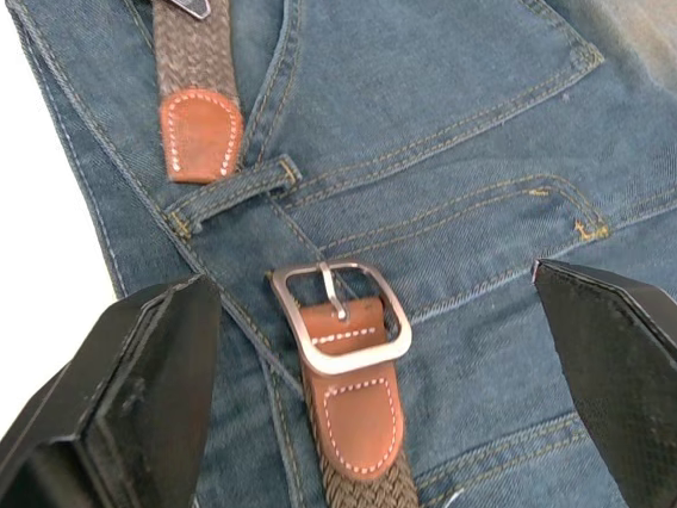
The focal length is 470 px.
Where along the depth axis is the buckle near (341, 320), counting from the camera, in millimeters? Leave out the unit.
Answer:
161
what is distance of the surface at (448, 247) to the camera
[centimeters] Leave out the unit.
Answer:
20
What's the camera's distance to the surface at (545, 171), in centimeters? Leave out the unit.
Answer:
23
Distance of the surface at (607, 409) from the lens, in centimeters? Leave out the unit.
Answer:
8
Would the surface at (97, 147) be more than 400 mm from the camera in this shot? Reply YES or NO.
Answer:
NO
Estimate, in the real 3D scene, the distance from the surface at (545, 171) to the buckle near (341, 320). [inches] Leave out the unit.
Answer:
6
